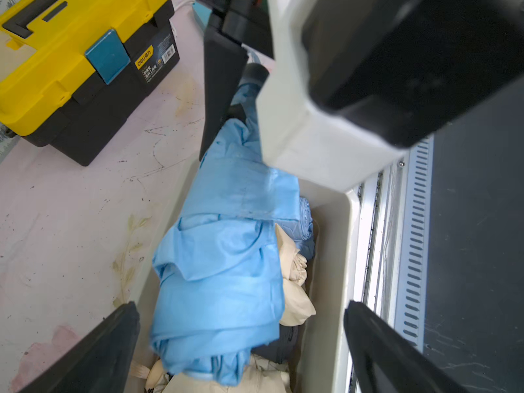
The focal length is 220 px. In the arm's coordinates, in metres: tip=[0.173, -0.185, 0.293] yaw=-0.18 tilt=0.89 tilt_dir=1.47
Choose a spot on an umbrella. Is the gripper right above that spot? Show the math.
Umbrella: at (224, 272)
Going straight down, the gripper lands at: (241, 316)
Error right in the image ≈ -0.005 m
Error up in the image ≈ 0.016 m
Image right, in the arm's axes = (cos(yaw), sin(yaw)) = (cos(-0.18), sin(-0.18)) = (0.984, -0.179)
Image up, in the arm's axes = (-sin(yaw), cos(yaw)) = (0.179, 0.984)
Move = error right × image right + error up × image up = -0.005 × (0.984, -0.179) + 0.016 × (0.179, 0.984) = (-0.002, 0.017) m
Goal = tip + move = (0.173, -0.185) + (-0.002, 0.017) = (0.171, -0.168) m
Distance to move = √((-0.002)² + 0.017²) = 0.017 m
Lined up (within 0.02 m)? 0.017 < 0.02, so yes
